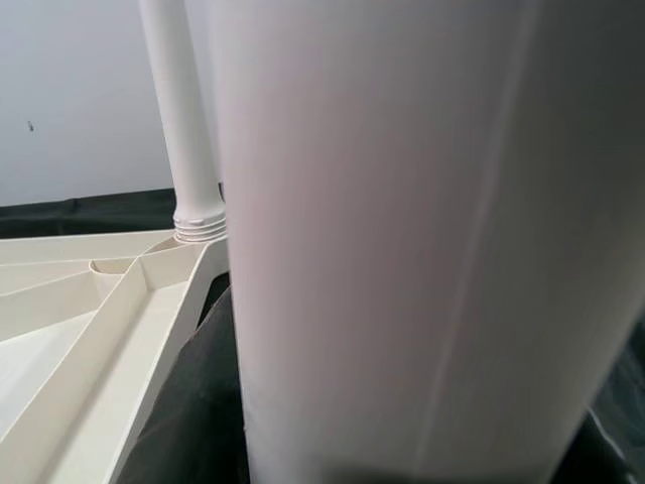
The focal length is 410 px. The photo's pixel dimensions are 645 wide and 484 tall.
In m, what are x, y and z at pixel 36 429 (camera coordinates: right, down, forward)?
(-0.145, 0.097, 0.202)

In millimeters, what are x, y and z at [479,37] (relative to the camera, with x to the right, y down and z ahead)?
(15, -20, 41)

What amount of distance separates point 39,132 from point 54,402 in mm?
466

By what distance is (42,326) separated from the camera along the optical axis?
0.996 feet

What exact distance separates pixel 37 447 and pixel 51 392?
0.094ft

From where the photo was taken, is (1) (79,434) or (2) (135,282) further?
(2) (135,282)

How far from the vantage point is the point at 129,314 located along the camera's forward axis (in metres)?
0.294

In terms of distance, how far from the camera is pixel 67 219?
1.688ft

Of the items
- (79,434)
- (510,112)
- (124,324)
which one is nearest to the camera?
(510,112)

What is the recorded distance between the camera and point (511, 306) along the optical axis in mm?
50

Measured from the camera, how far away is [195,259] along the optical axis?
344mm

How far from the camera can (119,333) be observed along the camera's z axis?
0.910 ft

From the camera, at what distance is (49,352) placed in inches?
10.91

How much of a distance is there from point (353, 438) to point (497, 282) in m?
0.032

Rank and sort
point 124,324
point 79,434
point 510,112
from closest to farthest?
1. point 510,112
2. point 79,434
3. point 124,324

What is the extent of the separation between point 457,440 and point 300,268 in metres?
0.035

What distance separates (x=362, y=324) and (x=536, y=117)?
3.1 centimetres

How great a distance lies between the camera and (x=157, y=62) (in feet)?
1.065

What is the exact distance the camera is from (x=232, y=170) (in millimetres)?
56

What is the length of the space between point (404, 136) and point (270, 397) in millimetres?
44

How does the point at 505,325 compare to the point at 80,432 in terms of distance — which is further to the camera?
the point at 80,432

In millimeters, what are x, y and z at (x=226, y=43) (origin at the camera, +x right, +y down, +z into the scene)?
(-12, -24, 49)

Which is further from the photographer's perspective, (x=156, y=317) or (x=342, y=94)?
(x=156, y=317)
